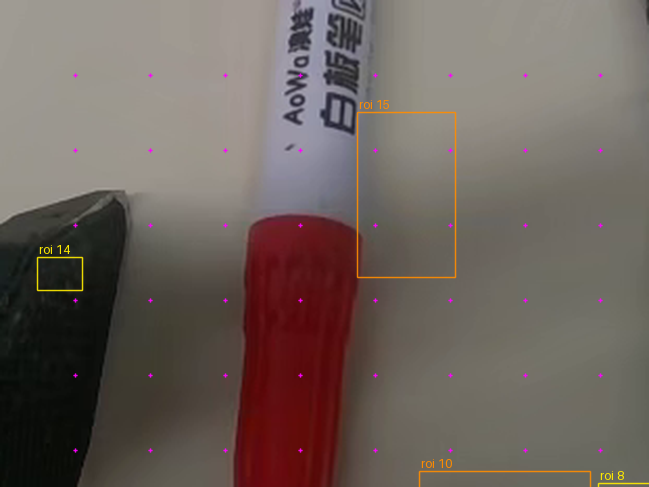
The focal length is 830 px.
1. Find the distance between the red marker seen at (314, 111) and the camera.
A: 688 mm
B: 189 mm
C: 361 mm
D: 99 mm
D
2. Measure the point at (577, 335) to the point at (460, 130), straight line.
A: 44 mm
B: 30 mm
B
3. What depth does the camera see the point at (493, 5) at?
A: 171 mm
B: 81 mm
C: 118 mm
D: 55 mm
C
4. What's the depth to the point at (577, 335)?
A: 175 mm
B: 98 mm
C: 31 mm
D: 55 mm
B
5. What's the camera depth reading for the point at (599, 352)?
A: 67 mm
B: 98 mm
B
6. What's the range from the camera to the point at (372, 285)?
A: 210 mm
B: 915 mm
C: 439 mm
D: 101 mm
D
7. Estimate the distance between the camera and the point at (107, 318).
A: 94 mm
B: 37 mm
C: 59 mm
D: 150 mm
A
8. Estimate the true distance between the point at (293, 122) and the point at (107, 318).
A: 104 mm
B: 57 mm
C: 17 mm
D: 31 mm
D
